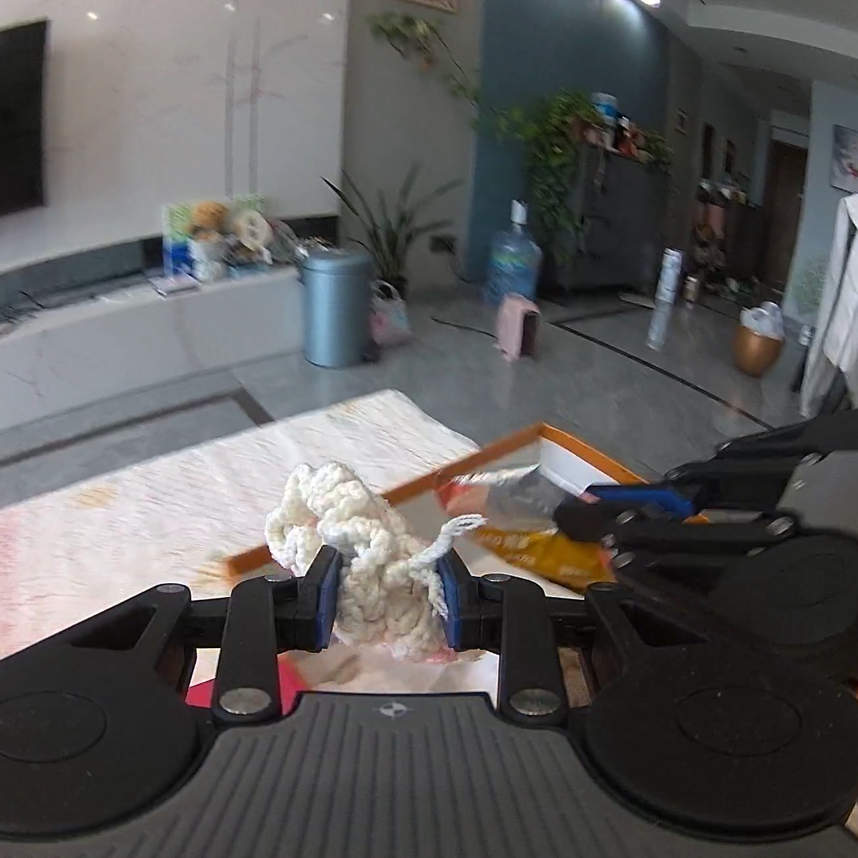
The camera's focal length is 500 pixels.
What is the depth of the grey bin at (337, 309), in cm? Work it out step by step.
Actual size: about 25.0 cm
Edges: (302, 307), (372, 303)
Size in the image = sqrt((372 - 302)^2 + (307 - 303)^2) = 70 px
Distance from the camera = focal length * actual size / size in the image = 500 * 25.0 / 70 = 178.6 cm
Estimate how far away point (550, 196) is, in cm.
233.6
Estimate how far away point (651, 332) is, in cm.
239.0
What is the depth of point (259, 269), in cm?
171.2
